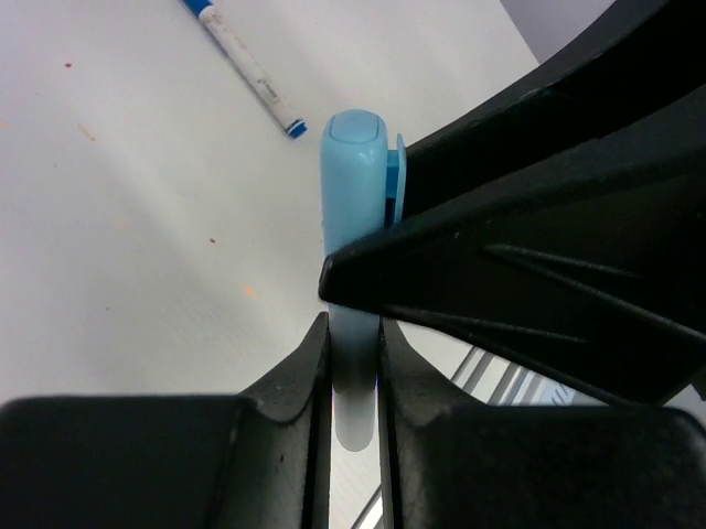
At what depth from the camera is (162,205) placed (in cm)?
27.4

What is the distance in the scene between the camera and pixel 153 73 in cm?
29.3

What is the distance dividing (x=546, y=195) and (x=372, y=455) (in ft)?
0.90

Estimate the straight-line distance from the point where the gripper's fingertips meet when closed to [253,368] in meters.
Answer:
0.15

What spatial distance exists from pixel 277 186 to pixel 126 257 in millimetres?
117

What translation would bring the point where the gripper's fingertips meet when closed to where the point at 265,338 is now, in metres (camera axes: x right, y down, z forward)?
(-0.061, 0.030, 0.140)

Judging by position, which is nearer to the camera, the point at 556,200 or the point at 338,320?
the point at 556,200

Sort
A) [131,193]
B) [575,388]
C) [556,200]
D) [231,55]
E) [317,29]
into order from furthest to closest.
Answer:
[317,29] > [231,55] > [131,193] > [575,388] > [556,200]

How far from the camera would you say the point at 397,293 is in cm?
9.6

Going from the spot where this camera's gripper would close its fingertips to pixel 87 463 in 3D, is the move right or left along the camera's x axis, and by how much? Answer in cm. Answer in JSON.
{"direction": "left", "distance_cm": 1.9}

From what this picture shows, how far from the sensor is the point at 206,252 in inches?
11.11

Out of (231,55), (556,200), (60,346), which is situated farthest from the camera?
(231,55)

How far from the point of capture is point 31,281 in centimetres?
22.6

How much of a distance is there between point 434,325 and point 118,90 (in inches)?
10.97

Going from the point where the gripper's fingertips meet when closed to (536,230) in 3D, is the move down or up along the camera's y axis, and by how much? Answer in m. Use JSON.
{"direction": "up", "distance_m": 0.026}

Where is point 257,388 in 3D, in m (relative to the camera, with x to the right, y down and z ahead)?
(-0.020, 0.024, 0.084)

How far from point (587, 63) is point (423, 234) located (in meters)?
0.06

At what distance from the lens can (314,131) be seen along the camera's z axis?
1.174 ft

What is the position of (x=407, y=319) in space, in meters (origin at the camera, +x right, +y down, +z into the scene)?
(0.011, 0.012, 0.100)

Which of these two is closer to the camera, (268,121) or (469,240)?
(469,240)

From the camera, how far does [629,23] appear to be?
0.311 feet

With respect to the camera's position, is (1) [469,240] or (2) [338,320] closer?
(1) [469,240]

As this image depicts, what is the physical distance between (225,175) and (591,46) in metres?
0.25

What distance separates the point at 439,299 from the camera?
0.317ft

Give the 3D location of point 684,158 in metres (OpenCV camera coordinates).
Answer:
(0.052, -0.017, 0.068)

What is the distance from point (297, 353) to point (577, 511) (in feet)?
0.27

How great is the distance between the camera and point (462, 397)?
7.8cm
